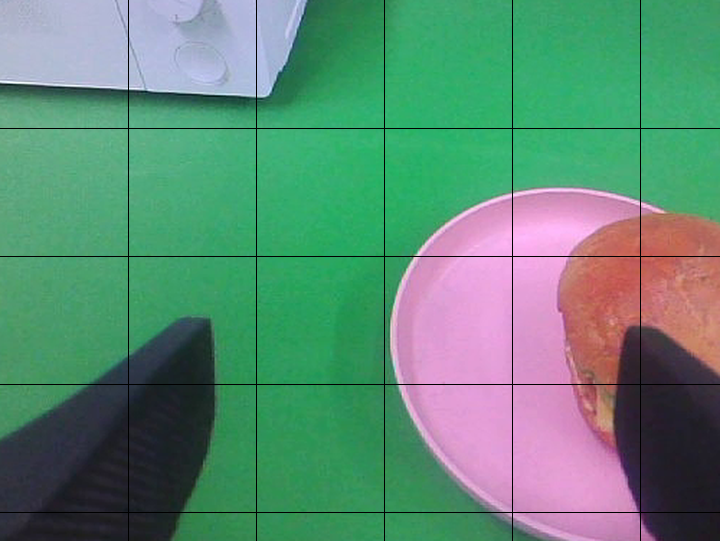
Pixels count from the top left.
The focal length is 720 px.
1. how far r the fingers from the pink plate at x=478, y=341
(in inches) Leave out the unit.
11.4
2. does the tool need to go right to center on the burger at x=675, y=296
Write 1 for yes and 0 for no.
1
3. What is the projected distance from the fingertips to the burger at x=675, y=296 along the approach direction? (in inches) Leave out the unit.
6.3
